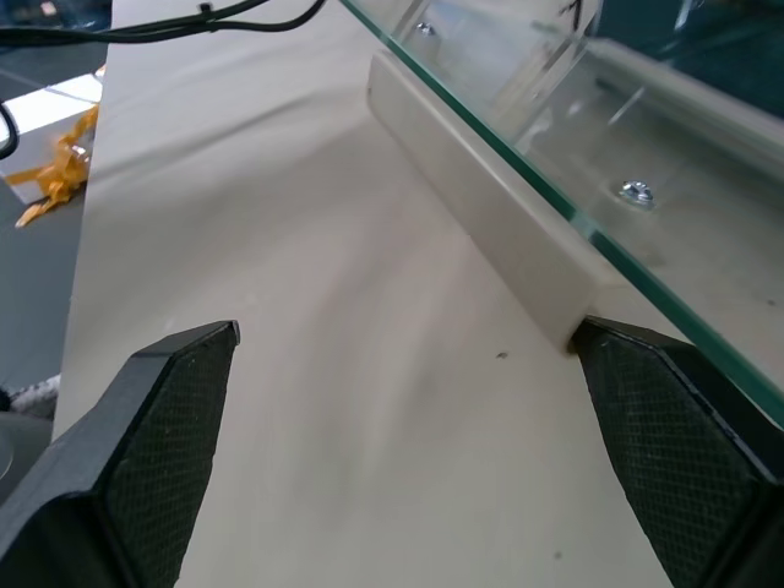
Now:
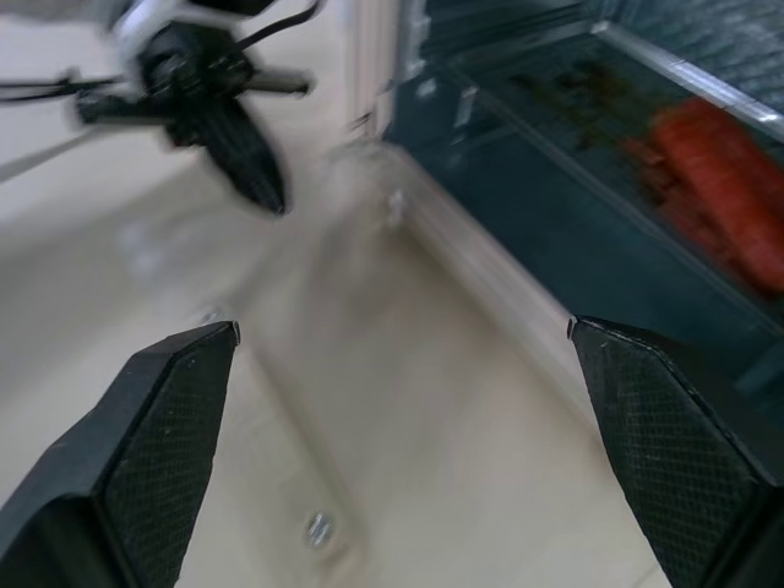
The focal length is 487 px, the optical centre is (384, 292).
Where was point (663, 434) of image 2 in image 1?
on the gripper
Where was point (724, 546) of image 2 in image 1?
on the gripper
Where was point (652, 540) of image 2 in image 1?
on the gripper
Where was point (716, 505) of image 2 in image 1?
on the gripper
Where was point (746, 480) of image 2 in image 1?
on the gripper
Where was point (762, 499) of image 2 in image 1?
on the gripper
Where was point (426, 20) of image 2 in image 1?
out of view
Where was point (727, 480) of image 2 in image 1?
on the gripper
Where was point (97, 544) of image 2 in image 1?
on the gripper
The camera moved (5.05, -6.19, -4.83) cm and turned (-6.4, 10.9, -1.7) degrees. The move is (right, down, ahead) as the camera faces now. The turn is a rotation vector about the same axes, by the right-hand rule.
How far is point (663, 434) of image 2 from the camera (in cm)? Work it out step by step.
In image 1: it moves with the camera, so can't triangulate
Depth ≈ 7.0 cm
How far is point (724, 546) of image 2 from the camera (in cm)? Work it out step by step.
In image 1: it moves with the camera, so can't triangulate
Depth ≈ 5.9 cm
